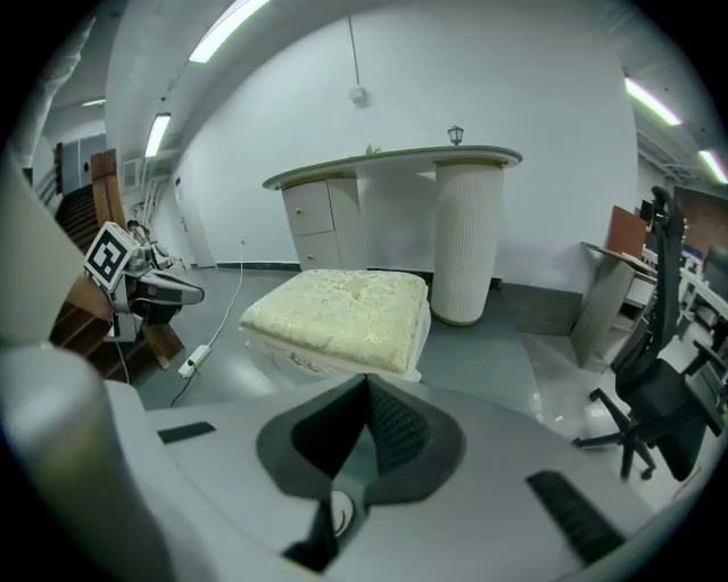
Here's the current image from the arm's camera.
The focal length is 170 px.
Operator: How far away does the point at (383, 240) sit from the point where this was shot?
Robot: The point at (383, 240) is at a depth of 123.3 centimeters.
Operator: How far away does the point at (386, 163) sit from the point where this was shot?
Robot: The point at (386, 163) is at a depth of 59.5 centimeters.
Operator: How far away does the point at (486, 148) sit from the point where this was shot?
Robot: The point at (486, 148) is at a depth of 39.4 centimeters.
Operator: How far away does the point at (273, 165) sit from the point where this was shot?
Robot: The point at (273, 165) is at a depth of 124.8 centimeters.
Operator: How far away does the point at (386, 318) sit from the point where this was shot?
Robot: The point at (386, 318) is at a depth of 26.7 centimeters.
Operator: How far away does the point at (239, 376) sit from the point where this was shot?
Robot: The point at (239, 376) is at a depth of 63.9 centimeters.
